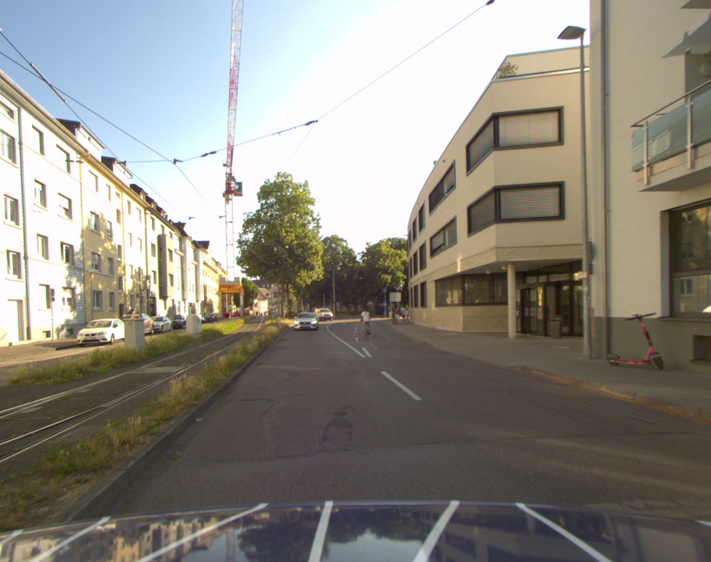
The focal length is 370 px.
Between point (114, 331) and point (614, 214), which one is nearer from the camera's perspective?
point (614, 214)

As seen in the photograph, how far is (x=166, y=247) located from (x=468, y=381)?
45.4 m

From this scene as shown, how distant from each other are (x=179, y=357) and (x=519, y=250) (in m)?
14.2

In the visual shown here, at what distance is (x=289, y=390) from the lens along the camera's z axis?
302 inches

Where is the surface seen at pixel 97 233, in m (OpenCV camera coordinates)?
(-20.26, -3.68, 28.09)

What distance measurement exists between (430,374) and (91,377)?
28.5 feet

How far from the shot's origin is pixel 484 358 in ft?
37.1

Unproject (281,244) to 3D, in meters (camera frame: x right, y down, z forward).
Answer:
(-8.12, -3.80, 39.62)

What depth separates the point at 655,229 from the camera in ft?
29.2

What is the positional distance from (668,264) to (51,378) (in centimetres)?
1430

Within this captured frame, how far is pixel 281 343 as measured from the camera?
19.2 m

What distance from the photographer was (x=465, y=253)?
1949cm

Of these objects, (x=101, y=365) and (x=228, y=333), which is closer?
(x=101, y=365)

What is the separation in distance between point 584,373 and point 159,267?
4568cm

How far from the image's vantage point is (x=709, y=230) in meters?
8.05

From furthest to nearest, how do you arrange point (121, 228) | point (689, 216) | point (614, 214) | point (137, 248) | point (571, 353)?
1. point (137, 248)
2. point (121, 228)
3. point (571, 353)
4. point (614, 214)
5. point (689, 216)

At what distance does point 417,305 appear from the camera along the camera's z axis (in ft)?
112

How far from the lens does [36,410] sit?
623cm

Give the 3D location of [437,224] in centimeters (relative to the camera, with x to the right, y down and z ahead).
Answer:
(519, -356, 2504)

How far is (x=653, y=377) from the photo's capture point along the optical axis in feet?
24.4

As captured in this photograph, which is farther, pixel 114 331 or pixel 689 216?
pixel 114 331

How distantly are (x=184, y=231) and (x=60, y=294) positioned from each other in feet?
122

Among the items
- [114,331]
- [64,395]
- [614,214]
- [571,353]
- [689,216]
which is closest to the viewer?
[64,395]
